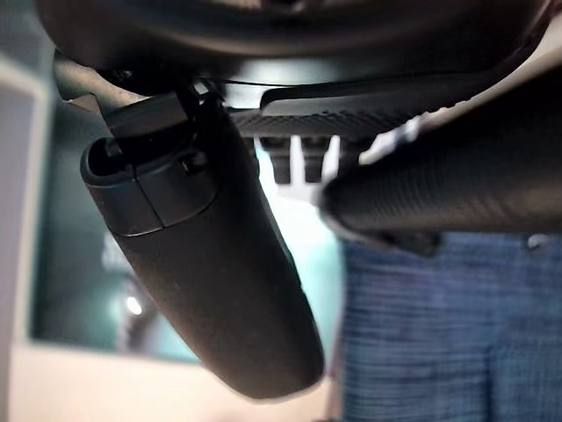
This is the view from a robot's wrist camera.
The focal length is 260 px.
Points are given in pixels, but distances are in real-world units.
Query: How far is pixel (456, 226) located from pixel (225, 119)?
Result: 4.0in.
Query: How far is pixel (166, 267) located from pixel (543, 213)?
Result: 4.5in.
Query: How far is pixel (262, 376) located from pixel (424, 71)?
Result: 3.8in.
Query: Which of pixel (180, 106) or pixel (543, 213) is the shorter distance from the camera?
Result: Pixel (180, 106).
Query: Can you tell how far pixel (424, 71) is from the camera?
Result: 2.1in.
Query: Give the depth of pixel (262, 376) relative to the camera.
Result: 3.5in.
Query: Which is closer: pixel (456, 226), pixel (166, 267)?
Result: Pixel (166, 267).
